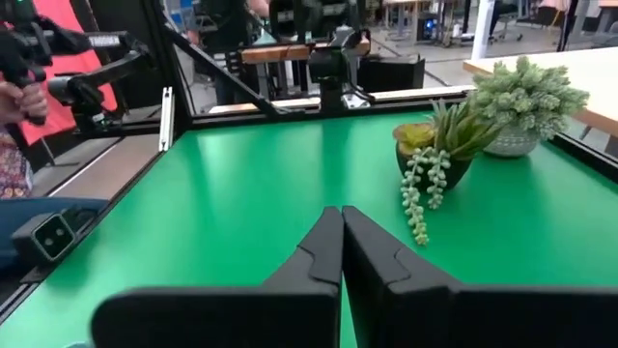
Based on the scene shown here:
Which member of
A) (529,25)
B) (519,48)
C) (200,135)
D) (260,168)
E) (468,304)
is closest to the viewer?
(468,304)

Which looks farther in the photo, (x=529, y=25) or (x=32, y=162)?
(x=529, y=25)

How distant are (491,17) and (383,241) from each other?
16.939ft

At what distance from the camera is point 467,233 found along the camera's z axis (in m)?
0.365

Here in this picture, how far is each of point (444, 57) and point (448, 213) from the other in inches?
177.70

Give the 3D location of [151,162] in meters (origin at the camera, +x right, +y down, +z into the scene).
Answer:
(-0.318, -0.024, 0.637)

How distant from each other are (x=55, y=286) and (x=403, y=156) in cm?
45.0

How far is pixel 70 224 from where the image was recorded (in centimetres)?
41.0

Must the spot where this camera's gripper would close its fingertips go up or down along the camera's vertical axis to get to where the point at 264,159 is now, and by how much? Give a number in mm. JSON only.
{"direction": "up", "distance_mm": 48}

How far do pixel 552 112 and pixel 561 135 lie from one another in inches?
4.36

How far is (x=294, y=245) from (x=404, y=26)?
5.140 metres

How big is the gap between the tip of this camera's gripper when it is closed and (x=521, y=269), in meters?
0.295

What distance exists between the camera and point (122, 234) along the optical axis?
0.425m

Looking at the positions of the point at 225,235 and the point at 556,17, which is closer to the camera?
the point at 225,235

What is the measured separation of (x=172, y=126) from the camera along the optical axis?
0.730 metres

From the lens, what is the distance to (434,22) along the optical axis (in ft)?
15.233

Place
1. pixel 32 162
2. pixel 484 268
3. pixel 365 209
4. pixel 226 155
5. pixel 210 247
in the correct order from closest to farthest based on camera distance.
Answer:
pixel 484 268 → pixel 210 247 → pixel 365 209 → pixel 226 155 → pixel 32 162

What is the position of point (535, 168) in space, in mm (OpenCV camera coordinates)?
(348, -9, 477)

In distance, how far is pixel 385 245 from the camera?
0.076m

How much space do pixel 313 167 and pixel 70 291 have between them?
36.9 centimetres

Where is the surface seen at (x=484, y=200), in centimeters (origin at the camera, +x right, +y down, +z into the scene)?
(23.5, 3.5, 41.7)

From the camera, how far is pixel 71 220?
418mm

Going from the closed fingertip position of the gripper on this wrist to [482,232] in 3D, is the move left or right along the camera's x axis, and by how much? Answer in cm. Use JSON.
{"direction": "right", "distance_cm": 19.3}

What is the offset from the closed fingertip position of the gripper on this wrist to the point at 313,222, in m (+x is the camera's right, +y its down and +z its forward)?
(-0.003, 0.044, 0.301)

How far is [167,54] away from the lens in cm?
73.4

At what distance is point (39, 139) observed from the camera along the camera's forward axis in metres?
2.742

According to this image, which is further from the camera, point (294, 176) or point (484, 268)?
point (294, 176)
